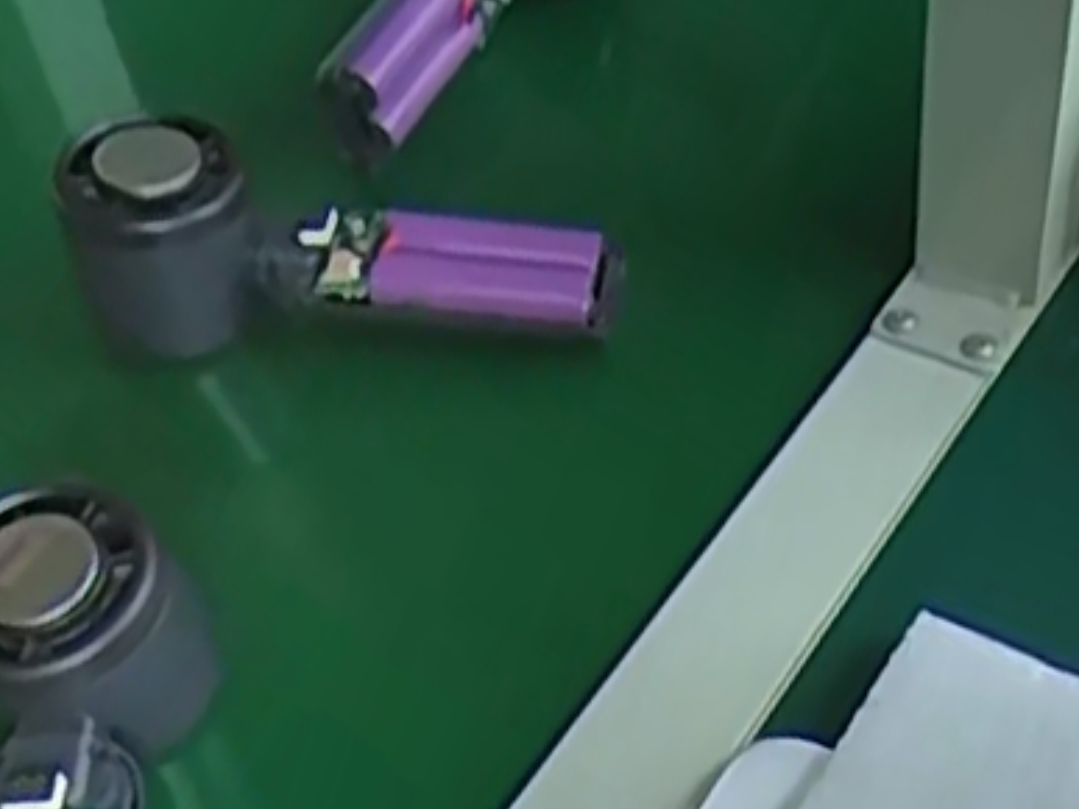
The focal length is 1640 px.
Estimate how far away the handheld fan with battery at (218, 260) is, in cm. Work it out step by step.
Endpoints: (73, 268), (602, 235)
Actual span ~ 15.7 cm
Apparent span = sqrt((602 - 73)**2 + (268 - 235)**2) = 530 px
Distance = focal length * actual span / apparent span = 1640 * 15.7 / 530 = 48.6 cm
